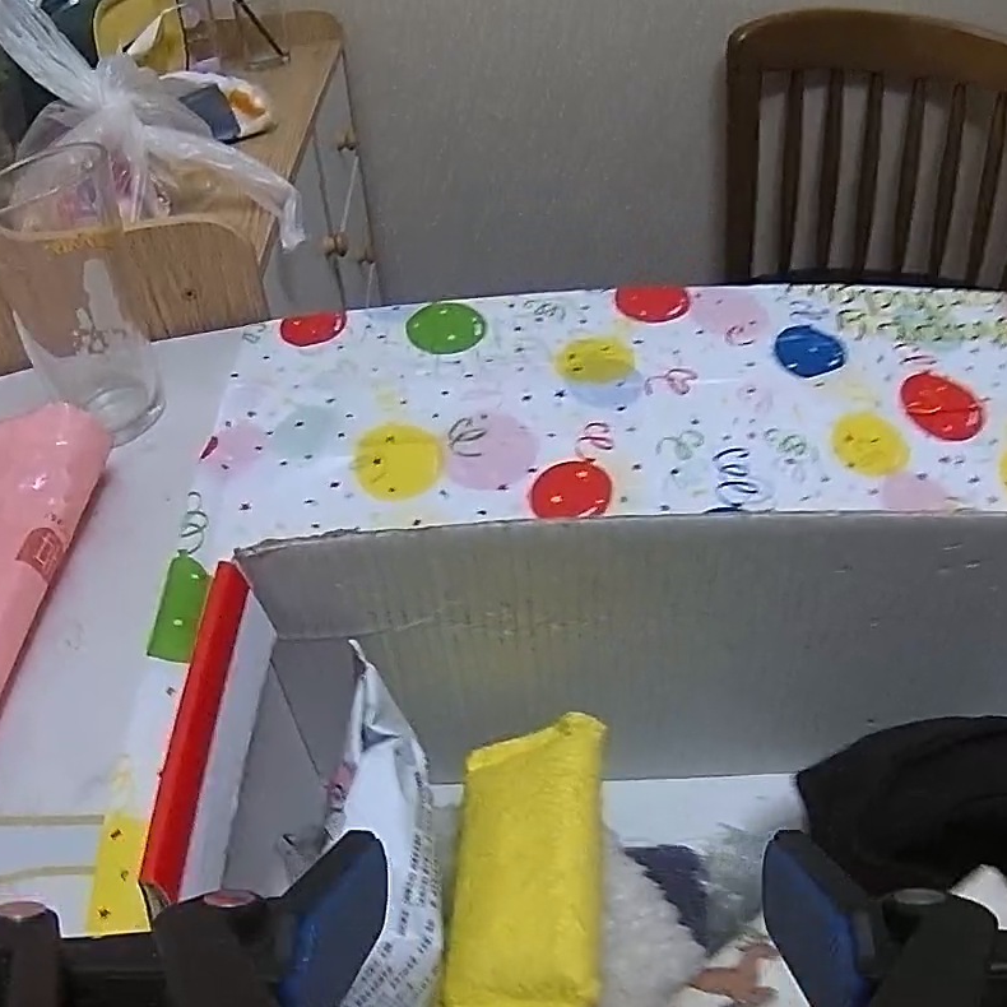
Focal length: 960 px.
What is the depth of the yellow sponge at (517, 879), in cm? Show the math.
Actual span ≈ 3.7 cm
Opposite edges: (455, 879), (601, 881)
Apparent span = √((601 - 455)² + (881 - 879)²) = 146 px
Distance from the camera = focal length × actual span / apparent span = 960 × 3.7 / 146 = 24.3 cm
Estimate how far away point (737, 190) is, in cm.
104.9
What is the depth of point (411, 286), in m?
1.141
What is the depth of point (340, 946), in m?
0.110
